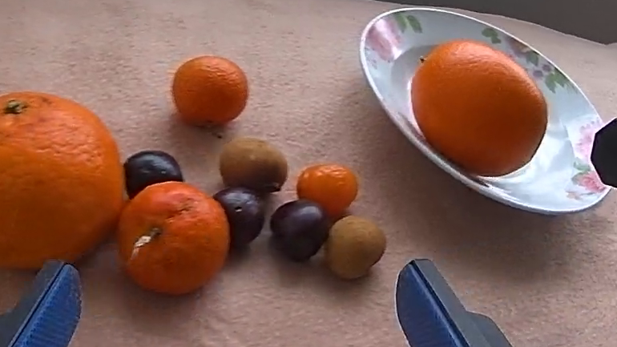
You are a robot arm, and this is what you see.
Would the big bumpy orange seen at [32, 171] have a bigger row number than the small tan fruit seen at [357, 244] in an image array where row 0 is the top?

no

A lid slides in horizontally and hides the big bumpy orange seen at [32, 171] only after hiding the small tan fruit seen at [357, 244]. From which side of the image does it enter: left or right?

right

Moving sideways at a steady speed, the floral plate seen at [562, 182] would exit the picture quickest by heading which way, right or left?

right

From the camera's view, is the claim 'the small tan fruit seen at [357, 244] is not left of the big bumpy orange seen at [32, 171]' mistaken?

no

